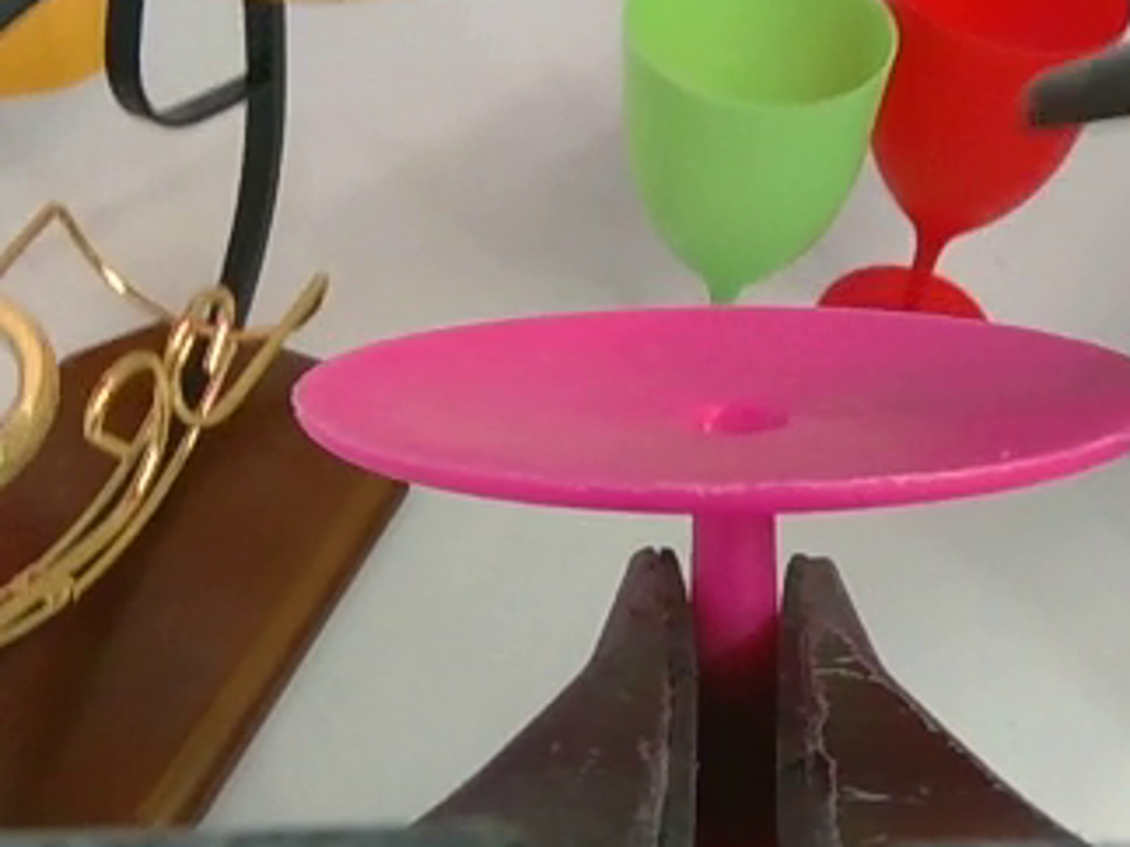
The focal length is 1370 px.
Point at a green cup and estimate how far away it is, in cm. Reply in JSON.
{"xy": [760, 47], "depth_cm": 45.0}
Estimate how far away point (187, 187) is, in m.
0.573
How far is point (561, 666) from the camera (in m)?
0.450
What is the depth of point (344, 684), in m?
0.437
